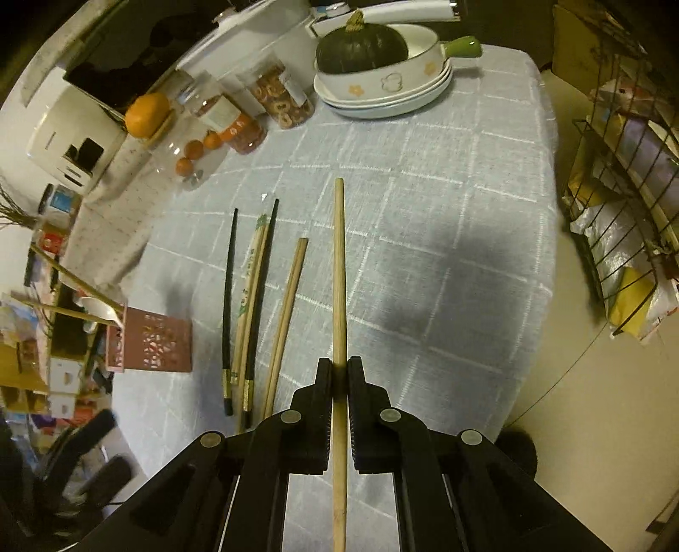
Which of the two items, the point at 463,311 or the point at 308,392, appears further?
the point at 463,311

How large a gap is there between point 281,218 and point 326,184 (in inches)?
2.38

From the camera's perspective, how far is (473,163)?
196mm

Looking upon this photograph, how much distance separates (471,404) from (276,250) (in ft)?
0.751

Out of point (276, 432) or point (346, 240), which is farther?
point (346, 240)

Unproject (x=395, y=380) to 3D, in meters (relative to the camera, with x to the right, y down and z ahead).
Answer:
(0.041, 0.062, 0.190)

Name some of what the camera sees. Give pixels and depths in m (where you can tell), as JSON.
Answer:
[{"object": "wire rack", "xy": [627, 191]}, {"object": "green squash", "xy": [364, 51]}, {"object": "long wooden chopstick", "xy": [338, 254], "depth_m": 0.139}]

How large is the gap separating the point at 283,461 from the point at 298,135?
35.4 centimetres

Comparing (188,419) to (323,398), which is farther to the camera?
(188,419)

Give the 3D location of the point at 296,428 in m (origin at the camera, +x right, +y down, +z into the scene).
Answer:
(-0.014, 0.041, 0.075)

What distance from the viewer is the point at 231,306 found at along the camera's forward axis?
27.4 cm

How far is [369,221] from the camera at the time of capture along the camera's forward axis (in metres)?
0.226

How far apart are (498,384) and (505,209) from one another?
140mm

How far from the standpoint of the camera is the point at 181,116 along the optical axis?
0.923 ft

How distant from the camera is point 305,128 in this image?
0.294 meters

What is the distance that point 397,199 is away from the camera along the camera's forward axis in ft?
0.722

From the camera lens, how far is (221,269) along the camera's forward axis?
0.292 meters

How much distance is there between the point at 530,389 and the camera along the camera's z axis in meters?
0.335
